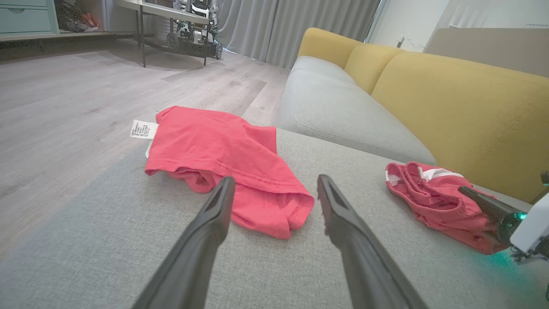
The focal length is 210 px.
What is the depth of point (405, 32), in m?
1.83
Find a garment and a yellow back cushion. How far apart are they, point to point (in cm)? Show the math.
Garment: pixel (208, 147), depth ≈ 25.0 cm
Yellow back cushion: pixel (472, 105), depth ≈ 66.6 cm
Offset across the image ≈ 75.6 cm
Depth offset = 66.6 − 25.0 = 41.6 cm
Straight-line distance = √(offset across the image² + depth offset²) = √(75.6² + 41.6²) = 86.3 cm
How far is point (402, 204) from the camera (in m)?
0.33
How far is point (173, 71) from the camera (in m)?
1.76
